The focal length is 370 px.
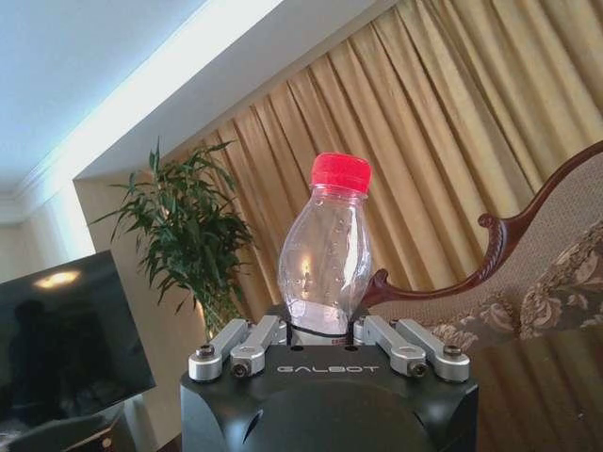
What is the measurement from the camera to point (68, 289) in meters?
2.28

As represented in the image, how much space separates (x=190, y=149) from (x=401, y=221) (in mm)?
1838

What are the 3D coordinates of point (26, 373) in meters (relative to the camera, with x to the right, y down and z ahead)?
(-1.547, 0.832, 2.091)

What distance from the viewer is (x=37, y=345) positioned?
7.017 ft

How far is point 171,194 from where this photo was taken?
2.40m

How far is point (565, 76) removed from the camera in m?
1.90

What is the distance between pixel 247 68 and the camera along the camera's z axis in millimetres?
2200

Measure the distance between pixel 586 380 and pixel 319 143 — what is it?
2.30 m

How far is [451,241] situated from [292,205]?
1118 mm

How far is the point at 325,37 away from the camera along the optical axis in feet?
7.26

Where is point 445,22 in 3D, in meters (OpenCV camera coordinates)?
(0.865, -1.208, 2.141)

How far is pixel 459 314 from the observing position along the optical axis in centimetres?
158.2

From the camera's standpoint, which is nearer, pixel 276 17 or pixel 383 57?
pixel 276 17

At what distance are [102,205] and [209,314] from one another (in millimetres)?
1308

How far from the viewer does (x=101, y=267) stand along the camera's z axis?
238.7 cm

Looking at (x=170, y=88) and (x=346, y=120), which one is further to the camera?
(x=346, y=120)

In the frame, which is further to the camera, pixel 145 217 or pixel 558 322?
pixel 145 217
